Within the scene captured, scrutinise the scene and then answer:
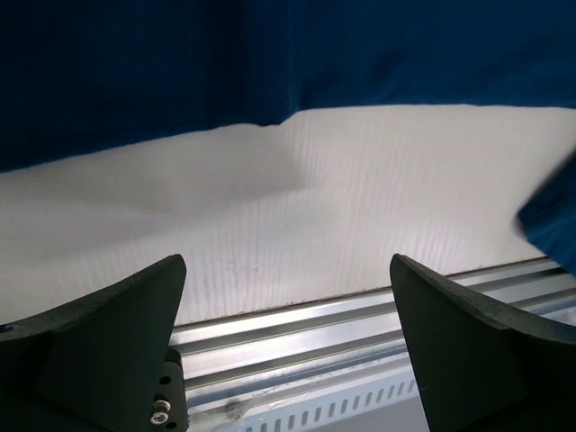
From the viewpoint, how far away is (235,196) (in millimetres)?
176

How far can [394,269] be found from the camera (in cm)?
14.8

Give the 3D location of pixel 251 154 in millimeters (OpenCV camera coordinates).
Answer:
(-15, -32, 169)

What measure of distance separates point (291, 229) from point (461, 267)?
145mm

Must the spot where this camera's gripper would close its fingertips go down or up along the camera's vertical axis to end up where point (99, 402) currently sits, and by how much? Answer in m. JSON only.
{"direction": "down", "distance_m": 0.027}

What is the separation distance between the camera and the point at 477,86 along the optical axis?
0.613ft

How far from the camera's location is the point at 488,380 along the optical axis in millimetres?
77

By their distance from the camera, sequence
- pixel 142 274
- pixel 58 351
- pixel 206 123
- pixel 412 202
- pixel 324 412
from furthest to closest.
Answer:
pixel 324 412 → pixel 412 202 → pixel 206 123 → pixel 142 274 → pixel 58 351

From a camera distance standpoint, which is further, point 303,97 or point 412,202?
point 412,202

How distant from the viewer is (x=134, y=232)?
0.168 meters

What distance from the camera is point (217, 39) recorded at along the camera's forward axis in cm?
13.6

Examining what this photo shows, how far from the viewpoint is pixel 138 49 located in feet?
0.434

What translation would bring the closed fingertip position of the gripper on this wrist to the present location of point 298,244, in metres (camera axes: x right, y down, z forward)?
(0.010, -0.004, 0.052)

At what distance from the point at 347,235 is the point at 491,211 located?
0.112 meters

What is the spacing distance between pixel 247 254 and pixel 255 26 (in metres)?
0.110

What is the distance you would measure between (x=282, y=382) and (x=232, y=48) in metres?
0.211

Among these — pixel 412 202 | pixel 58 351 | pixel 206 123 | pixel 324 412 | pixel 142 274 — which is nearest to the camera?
pixel 58 351

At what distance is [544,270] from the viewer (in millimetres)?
289

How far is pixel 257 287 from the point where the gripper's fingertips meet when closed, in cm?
6.2

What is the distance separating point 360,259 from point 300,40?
0.130 meters

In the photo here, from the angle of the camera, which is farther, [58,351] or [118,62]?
[118,62]

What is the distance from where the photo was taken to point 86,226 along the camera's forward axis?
160mm

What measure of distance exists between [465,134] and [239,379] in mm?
206

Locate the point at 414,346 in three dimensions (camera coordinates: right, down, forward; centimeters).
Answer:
(4.6, 4.4, 12.3)

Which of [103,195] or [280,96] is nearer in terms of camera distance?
[280,96]

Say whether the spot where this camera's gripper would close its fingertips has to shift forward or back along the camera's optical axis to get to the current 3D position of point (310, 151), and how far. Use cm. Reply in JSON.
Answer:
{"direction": "forward", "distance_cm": 2.9}

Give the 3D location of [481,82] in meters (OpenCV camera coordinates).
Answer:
(0.106, -0.075, 0.186)
